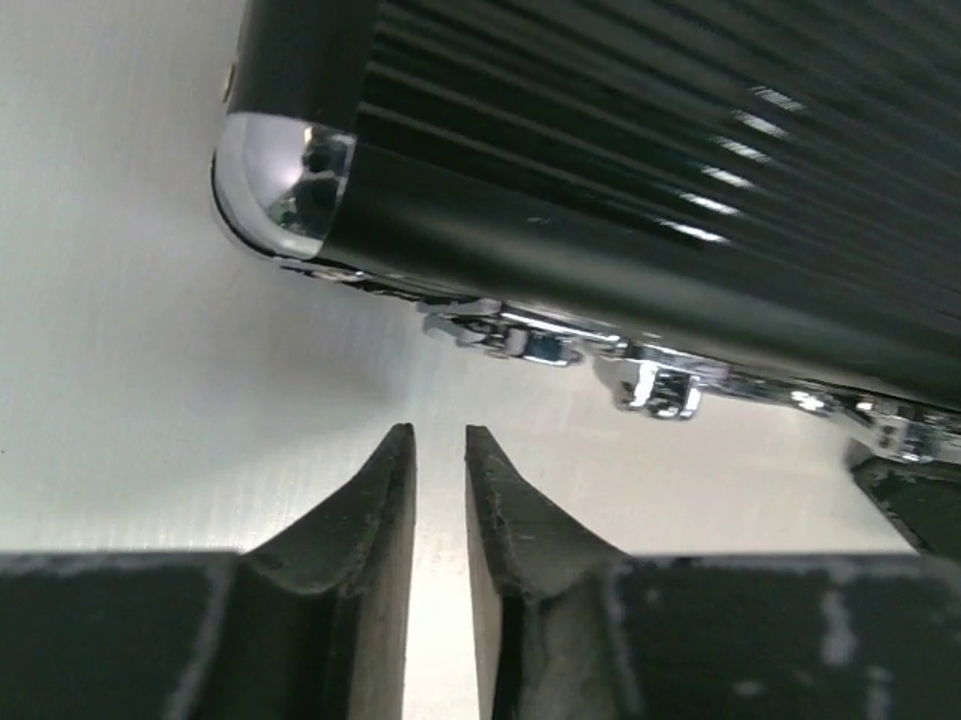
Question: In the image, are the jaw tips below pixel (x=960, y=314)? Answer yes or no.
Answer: yes

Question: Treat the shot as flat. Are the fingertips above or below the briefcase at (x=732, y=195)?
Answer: below

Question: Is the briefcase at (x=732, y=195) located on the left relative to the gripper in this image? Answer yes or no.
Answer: no

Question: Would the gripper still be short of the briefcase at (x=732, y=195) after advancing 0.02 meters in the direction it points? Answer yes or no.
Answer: no

